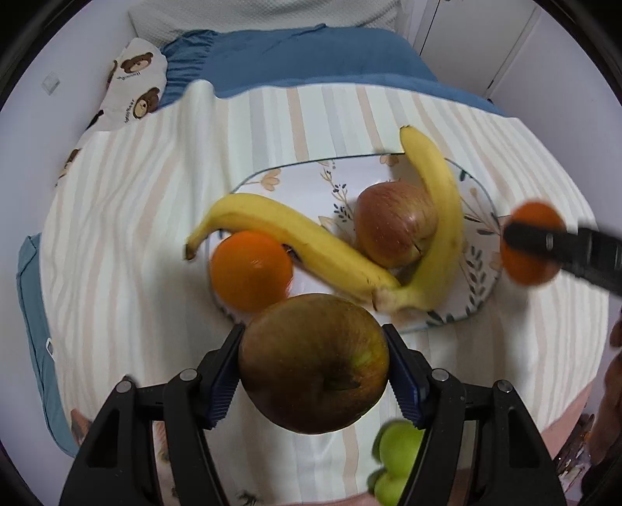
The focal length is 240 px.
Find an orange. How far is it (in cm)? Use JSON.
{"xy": [251, 271], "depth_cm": 15.7}
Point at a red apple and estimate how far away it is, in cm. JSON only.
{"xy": [395, 222], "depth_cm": 14.8}
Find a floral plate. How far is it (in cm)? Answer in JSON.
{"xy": [480, 273], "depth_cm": 18.0}
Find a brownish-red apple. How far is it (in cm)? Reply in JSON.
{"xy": [313, 362], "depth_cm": 8.3}
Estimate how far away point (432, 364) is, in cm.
17.0
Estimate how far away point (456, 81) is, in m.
1.194
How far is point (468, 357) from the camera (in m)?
0.165
